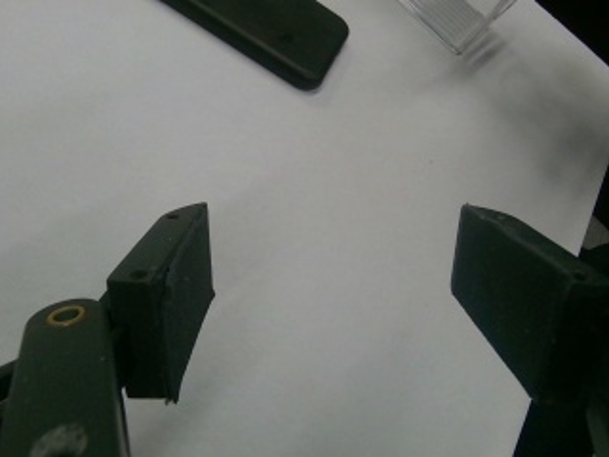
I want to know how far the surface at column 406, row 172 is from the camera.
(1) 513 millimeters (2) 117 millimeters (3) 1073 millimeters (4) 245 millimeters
4
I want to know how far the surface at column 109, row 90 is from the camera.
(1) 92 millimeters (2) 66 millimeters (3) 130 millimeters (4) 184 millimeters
4
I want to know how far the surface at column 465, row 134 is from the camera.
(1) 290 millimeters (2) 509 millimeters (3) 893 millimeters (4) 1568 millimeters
1
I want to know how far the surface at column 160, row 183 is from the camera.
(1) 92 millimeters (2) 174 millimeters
2
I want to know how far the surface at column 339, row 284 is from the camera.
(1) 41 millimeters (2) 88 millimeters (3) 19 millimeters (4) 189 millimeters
4
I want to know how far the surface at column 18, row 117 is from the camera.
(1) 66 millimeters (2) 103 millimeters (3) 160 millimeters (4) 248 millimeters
3
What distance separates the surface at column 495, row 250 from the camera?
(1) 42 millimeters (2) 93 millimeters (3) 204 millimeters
2
